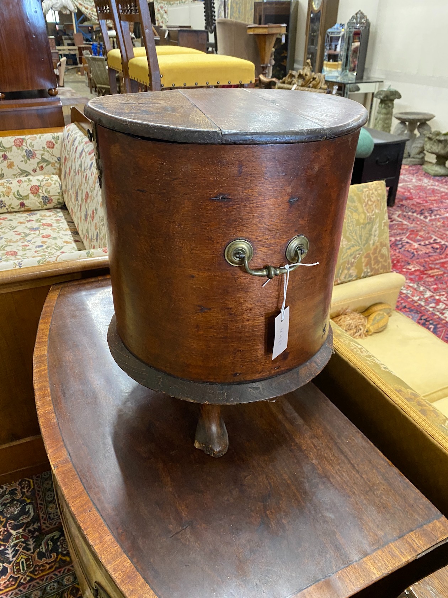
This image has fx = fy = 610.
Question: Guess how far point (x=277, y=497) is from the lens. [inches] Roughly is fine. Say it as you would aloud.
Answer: thirty-six inches

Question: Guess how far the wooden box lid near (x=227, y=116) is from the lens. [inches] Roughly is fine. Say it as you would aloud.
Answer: thirty inches

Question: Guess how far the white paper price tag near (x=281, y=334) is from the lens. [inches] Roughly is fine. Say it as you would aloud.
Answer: thirty-two inches

